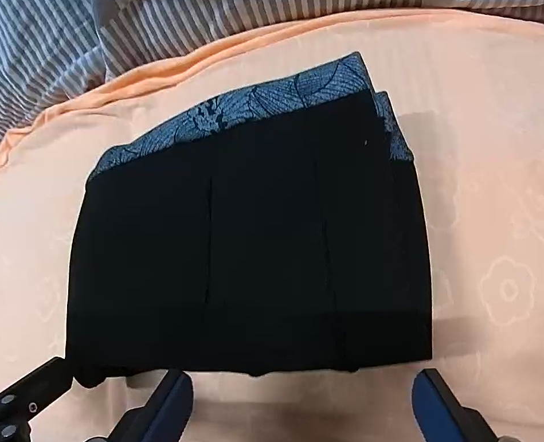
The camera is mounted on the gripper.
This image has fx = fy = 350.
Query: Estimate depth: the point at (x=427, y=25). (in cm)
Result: The point at (x=427, y=25) sits about 31.8cm away.
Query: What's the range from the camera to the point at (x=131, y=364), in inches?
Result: Around 8.3in.
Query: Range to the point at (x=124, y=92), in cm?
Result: I'd say 41.9cm.
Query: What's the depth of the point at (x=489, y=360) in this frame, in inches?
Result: About 7.5in.
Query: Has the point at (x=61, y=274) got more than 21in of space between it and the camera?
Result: No.
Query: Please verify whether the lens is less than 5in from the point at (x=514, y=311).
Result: No.
